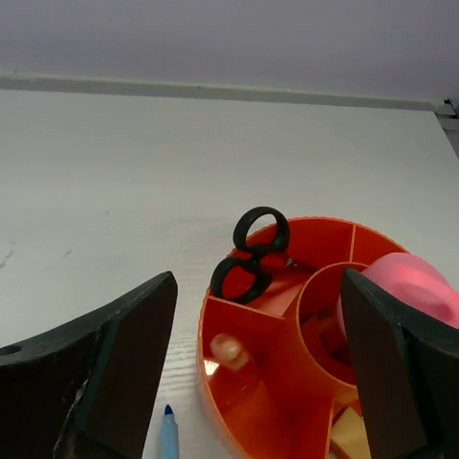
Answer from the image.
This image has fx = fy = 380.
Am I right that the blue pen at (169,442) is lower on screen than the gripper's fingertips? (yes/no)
yes

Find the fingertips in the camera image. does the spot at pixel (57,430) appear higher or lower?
lower

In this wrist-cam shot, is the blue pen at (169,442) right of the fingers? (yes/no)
no

